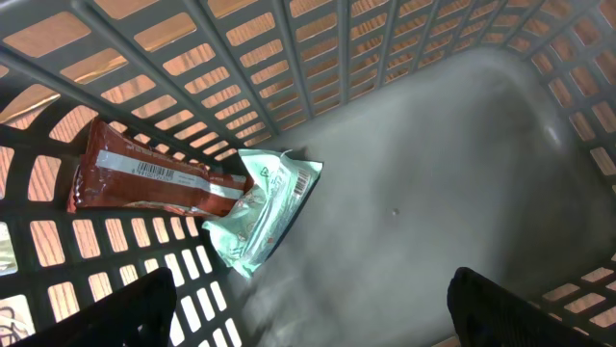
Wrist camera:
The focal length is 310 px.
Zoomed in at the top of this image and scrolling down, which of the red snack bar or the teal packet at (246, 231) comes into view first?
the red snack bar
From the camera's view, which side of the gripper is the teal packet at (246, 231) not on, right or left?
right
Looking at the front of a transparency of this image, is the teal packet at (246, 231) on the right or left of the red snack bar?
right
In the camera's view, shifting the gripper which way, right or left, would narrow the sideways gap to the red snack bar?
left
